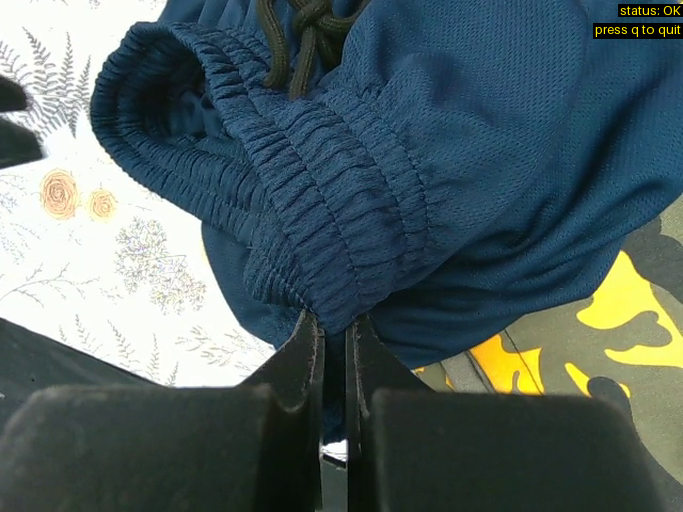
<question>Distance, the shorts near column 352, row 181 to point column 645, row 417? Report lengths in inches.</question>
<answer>7.3</answer>
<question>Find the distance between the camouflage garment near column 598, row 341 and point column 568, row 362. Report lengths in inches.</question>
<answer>0.7</answer>
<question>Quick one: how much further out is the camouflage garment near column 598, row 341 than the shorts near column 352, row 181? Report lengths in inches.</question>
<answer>3.0</answer>
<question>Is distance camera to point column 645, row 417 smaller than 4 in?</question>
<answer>No.</answer>
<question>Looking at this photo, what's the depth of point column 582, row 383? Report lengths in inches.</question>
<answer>7.8</answer>
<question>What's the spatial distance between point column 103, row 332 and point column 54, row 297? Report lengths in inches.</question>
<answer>2.1</answer>
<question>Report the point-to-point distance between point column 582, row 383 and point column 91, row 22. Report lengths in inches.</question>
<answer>15.2</answer>
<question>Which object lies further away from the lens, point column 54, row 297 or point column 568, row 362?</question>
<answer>point column 54, row 297</answer>
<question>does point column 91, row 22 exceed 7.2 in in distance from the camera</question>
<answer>Yes.</answer>
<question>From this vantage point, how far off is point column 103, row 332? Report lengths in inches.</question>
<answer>12.5</answer>
